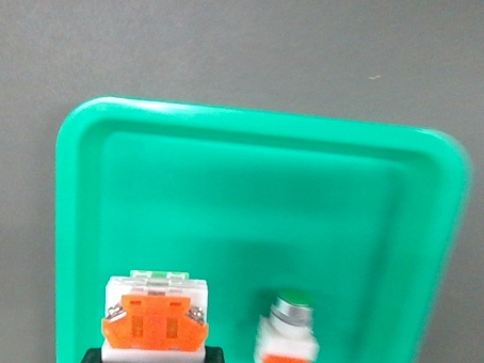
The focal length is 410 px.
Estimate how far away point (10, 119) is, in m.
0.29
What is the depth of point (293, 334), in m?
0.30
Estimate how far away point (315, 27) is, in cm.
26.0
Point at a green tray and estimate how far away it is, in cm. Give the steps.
Location: (257, 202)
Edges: (55, 225), (436, 291)
Apparent size = √((436 - 55)² + (291 - 225)²) = 387 px
Physical size ≈ 26.3 cm
Distance from the camera = focal length × physical size / apparent size = 410 × 26.3 / 387 = 27.9 cm
